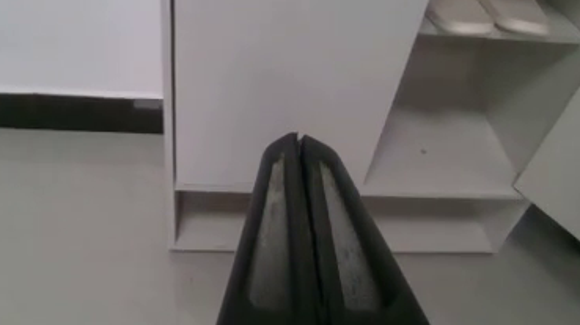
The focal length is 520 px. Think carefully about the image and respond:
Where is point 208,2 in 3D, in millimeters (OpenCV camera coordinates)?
(-74, -145, 465)

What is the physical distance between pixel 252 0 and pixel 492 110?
1.690 feet

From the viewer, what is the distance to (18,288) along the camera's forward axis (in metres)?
0.663

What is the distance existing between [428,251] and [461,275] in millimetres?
60

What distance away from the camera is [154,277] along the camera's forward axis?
2.328 feet

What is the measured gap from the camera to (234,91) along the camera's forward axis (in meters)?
0.540

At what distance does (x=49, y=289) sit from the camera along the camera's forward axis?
0.669 m

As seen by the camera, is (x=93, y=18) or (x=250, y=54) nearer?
(x=250, y=54)

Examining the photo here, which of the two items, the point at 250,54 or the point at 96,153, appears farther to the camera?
the point at 96,153

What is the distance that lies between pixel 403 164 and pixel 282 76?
11.27 inches

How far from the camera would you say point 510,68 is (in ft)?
2.617

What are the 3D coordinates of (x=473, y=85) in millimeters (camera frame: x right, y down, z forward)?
(309, -130, 895)

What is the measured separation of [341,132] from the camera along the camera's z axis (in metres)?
0.606

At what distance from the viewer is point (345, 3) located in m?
0.490

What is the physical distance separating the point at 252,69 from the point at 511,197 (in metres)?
0.431

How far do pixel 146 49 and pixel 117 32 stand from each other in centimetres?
5.2

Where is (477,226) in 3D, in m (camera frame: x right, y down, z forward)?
(0.302, 0.104, 0.854)

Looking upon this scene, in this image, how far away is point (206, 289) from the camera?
2.333ft

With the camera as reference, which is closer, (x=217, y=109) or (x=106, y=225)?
(x=217, y=109)

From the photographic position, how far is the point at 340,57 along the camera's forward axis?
532 millimetres

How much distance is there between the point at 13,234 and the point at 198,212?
0.269 m
